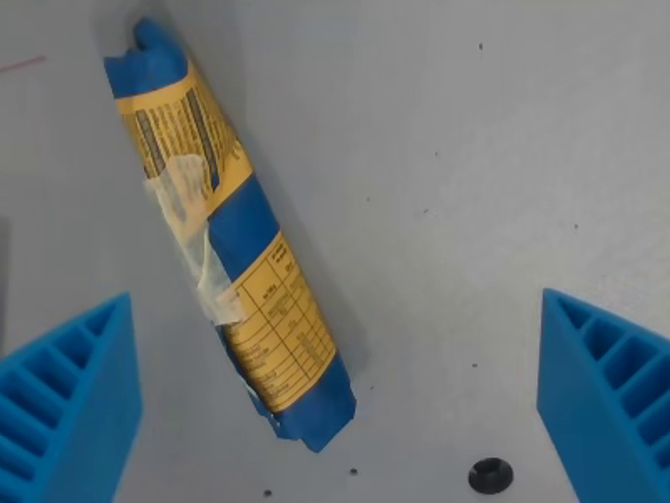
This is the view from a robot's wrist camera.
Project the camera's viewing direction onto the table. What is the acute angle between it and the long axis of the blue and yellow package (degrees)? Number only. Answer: 19
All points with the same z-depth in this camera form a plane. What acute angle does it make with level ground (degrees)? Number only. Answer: 22
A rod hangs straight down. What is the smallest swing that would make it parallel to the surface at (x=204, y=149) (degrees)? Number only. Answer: 40
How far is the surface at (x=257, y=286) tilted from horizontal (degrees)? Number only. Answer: 45
